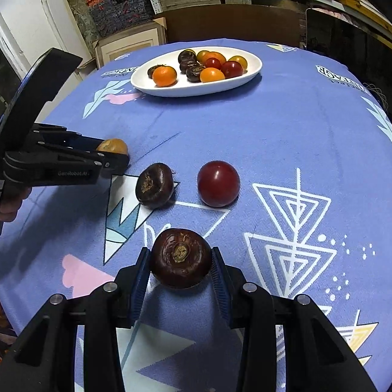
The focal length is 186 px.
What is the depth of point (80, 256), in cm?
17.7
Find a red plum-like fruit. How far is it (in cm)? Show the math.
Position in the image: (218, 183)
Endpoints: (218, 160), (218, 207)
Size in pixels = 207 − 160 = 47 px
Actual size ≈ 4.0 cm
Depth = focal length × actual size ÷ size in pixels = 186 × 4.0 ÷ 47 = 15.8 cm
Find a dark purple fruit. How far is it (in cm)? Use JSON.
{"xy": [180, 258], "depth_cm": 10.9}
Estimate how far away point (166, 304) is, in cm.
13.8
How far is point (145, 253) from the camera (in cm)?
10.9
